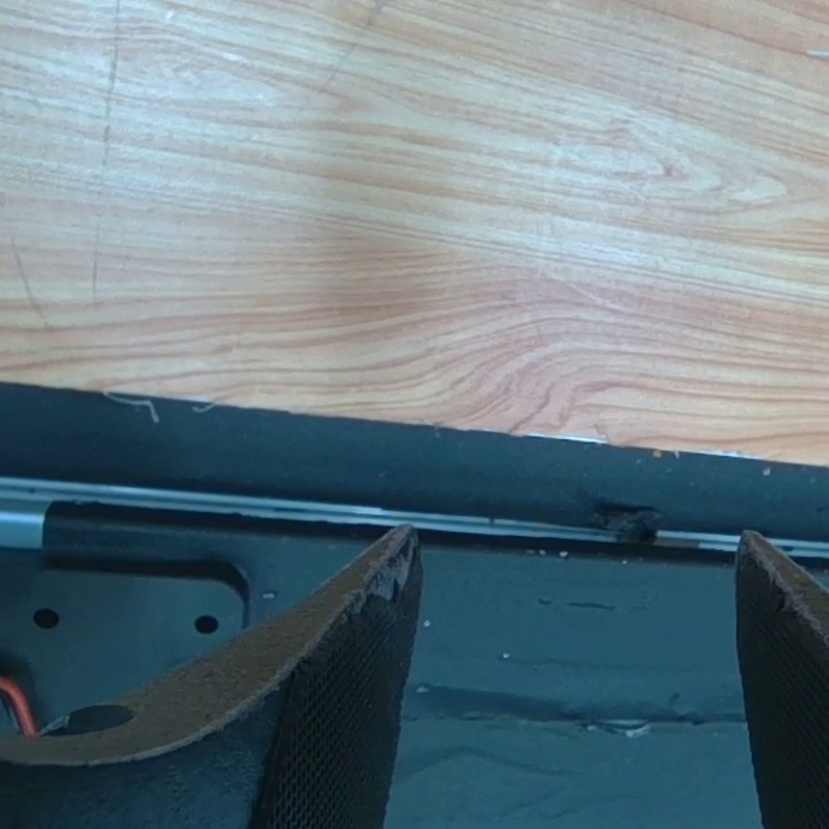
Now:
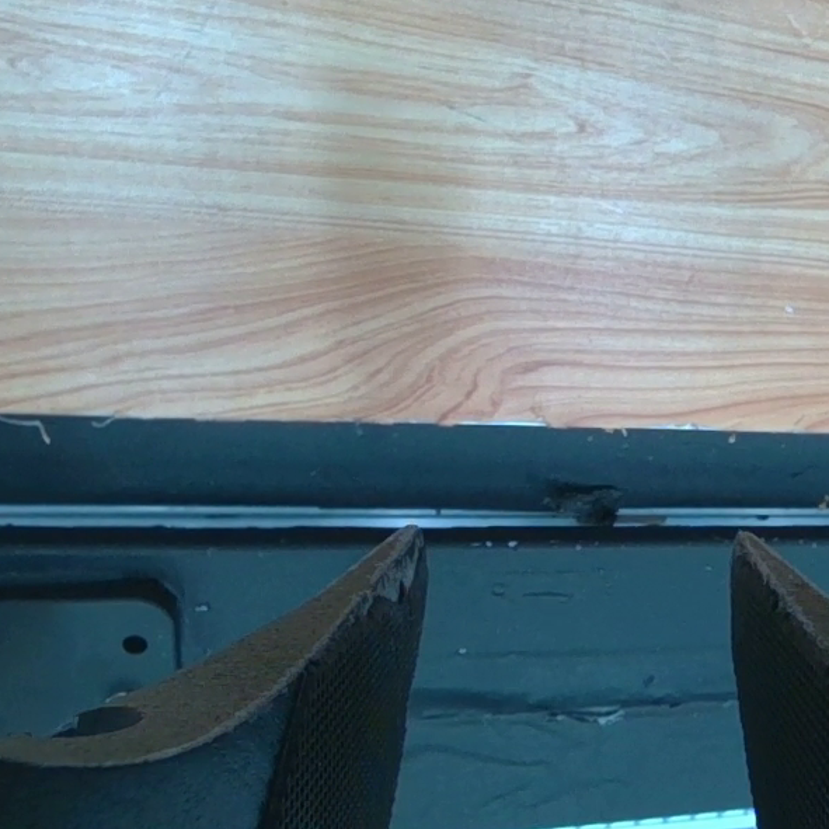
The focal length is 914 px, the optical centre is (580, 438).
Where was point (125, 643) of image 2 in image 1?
[197, 622]
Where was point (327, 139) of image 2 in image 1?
[444, 163]
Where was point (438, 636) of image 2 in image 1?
[485, 639]
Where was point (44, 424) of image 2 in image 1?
[153, 404]
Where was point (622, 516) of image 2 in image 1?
[661, 538]
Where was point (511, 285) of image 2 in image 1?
[590, 309]
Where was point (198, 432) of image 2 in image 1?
[286, 426]
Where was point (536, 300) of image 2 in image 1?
[611, 325]
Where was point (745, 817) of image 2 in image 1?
out of view
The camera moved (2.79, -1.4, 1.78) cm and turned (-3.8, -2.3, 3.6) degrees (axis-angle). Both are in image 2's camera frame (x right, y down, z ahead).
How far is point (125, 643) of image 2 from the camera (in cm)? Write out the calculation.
In image 1: (197, 622)
Lens distortion: small
Corrected for the turn = (197, 622) rotated by (3.8, 2.3, -3.6) degrees = (254, 579)
Parallax in x = 254 - 125 = 129 px
Pixels from centre = 254 - 580 = -326 px
Depth = (focal length · move right - pixels from centre · move ahead) / parallax = (914 · 2.79 - (-326) · 1.78) / 129 = (2550.06 - (-580.28)) / 129 = 3130.34 / 129 = 24.3 cm
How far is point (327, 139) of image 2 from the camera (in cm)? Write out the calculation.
In image 1: (444, 163)
Lens distortion: small
Corrected for the turn = (444, 163) rotated by (3.8, 2.3, -3.6) degrees = (460, 105)
Parallax in x = 460 - 327 = 133 px
Pixels from centre = 460 - 580 = -120 px
Depth = (focal length · move right - pixels from centre · move ahead) / parallax = (914 · 2.79 - (-120) · 1.78) / 133 = (2550.06 - (-213.6)) / 133 = 2763.66 / 133 = 20.8 cm
